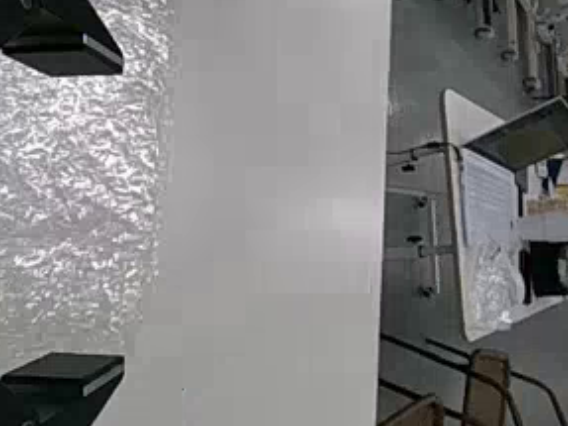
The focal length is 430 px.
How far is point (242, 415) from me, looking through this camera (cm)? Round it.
39 centimeters.

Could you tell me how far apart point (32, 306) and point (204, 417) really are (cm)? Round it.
17 centimeters.

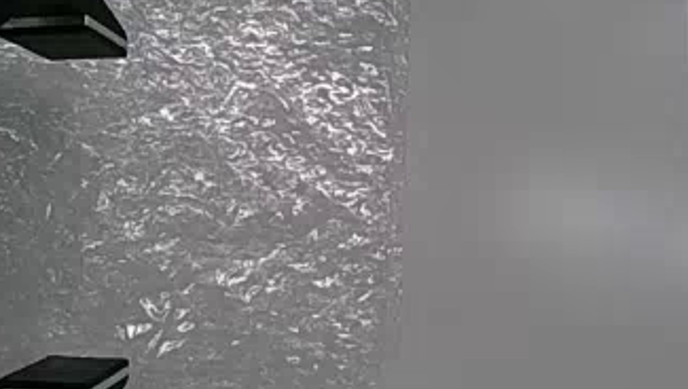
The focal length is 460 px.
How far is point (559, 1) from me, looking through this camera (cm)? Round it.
36 centimeters.

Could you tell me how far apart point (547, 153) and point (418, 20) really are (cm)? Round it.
13 centimeters.

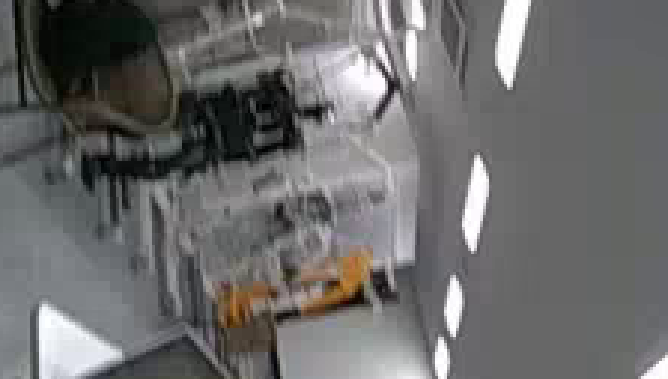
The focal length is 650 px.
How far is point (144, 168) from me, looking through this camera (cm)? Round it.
344 centimeters.

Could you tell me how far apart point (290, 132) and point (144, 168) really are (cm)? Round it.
81 centimeters.

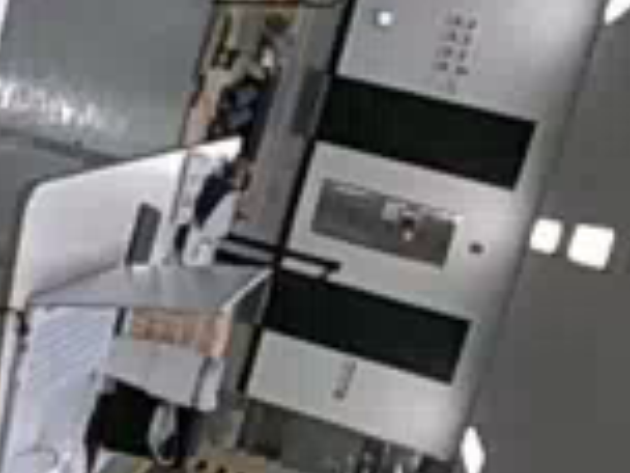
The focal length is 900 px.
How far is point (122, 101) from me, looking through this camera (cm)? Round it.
342 centimeters.

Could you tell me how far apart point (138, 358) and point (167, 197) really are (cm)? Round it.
30 centimeters.

